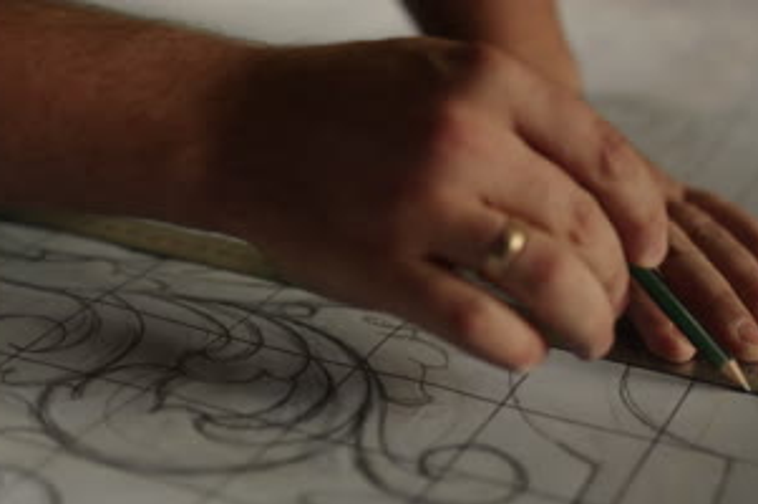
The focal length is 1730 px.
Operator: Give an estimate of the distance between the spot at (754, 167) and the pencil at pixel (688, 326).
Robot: 7.4 inches.
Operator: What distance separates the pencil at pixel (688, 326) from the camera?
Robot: 19.5 inches.
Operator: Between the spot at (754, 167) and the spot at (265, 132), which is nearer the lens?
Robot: The spot at (265, 132).
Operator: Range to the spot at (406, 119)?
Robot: 17.9 inches.
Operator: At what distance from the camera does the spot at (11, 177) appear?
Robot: 19.8 inches.
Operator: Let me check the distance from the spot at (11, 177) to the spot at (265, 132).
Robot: 3.3 inches.
